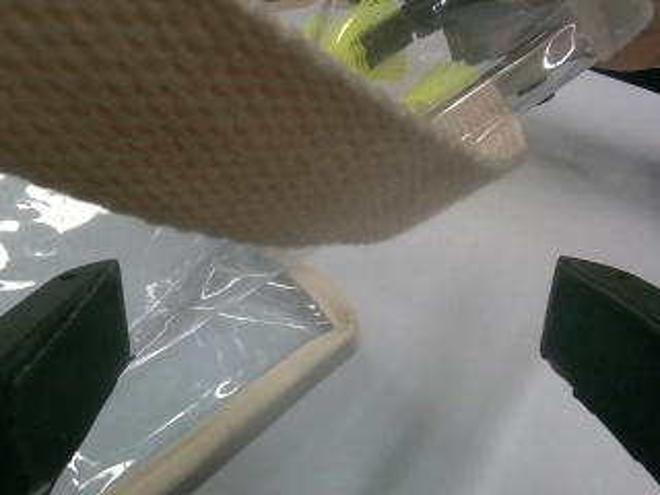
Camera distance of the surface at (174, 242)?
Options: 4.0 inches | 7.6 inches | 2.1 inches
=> 7.6 inches
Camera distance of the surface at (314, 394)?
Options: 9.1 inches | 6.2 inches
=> 6.2 inches
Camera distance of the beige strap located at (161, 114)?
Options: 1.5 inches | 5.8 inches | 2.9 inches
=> 1.5 inches
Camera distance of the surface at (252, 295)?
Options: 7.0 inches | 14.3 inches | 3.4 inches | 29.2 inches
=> 7.0 inches
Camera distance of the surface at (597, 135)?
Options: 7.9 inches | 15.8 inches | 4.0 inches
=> 15.8 inches
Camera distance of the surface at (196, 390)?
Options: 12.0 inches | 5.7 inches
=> 5.7 inches
